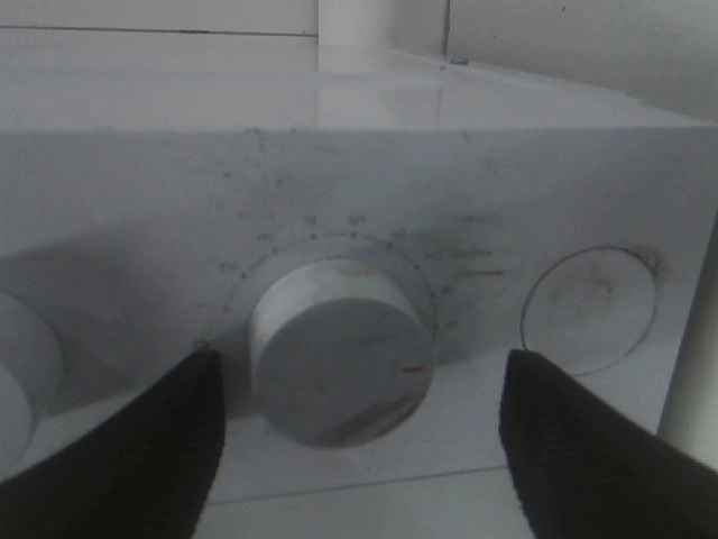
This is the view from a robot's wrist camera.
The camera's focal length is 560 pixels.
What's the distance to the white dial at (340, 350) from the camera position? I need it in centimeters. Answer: approx. 10.9 centimeters
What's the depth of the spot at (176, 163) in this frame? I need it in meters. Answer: approx. 0.106 meters
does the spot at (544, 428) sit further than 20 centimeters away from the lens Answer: no
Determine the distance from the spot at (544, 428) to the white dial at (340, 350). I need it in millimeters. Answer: approx. 39 millimeters
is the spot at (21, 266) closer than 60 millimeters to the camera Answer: no
